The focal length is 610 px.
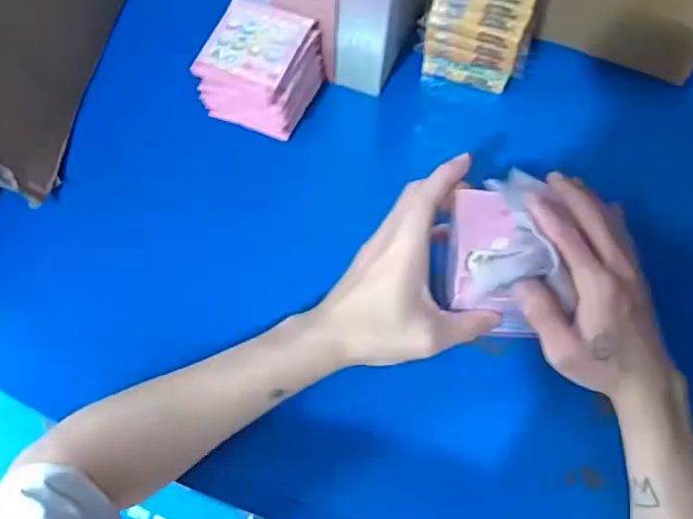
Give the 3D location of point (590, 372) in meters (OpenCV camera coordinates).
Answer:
(0.152, 0.075, 0.358)

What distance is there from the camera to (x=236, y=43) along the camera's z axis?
18.09 inches

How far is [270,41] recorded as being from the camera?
456 millimetres

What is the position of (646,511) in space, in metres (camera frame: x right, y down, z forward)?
(0.194, 0.174, 0.342)

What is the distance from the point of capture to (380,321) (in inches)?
15.01

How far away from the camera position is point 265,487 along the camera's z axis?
0.390 metres

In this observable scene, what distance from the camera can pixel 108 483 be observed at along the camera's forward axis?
1.160 feet

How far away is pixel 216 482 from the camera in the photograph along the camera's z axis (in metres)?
0.395

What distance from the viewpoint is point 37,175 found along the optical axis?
463 millimetres

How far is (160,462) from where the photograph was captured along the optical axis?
0.371 metres

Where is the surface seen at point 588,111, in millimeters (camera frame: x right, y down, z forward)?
(241, -142, 554)

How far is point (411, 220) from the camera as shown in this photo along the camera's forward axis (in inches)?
15.00
